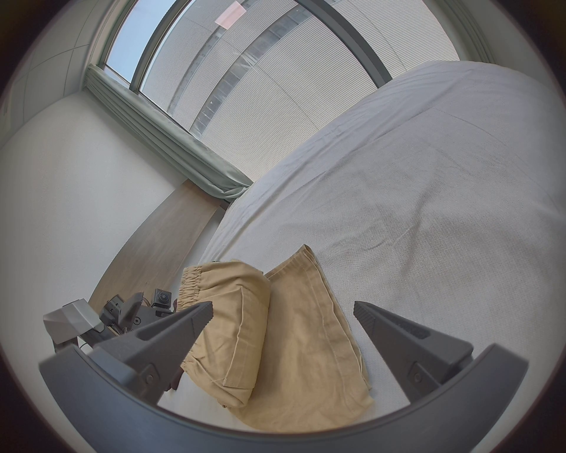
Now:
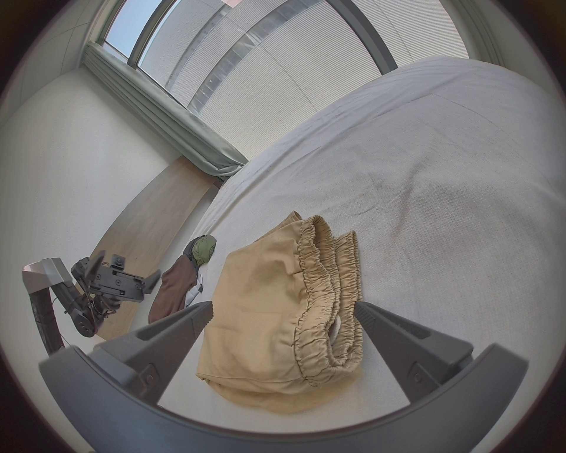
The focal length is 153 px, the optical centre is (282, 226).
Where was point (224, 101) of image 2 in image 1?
[226, 124]
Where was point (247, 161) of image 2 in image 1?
[252, 182]
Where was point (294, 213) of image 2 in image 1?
[304, 247]
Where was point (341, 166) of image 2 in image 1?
[348, 194]
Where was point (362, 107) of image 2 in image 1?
[362, 127]
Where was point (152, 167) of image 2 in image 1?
[159, 192]
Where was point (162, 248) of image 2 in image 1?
[171, 272]
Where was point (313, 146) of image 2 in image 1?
[317, 170]
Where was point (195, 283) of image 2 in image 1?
hidden
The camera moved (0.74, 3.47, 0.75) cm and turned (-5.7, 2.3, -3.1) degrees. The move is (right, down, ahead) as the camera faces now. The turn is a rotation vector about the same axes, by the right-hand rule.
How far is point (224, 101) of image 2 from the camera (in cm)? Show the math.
In image 1: (226, 124)
Lens distortion: too large to triangulate
Depth ≈ 94.6 cm
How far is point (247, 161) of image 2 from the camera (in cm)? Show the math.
In image 1: (252, 182)
Lens distortion: small
Without the rotation = (252, 182) rotated by (5.7, -2.3, 3.1) degrees = (247, 163)
Disparity in y = 163 − 161 = 2 px, too small to triangulate
Depth ≈ 128.8 cm
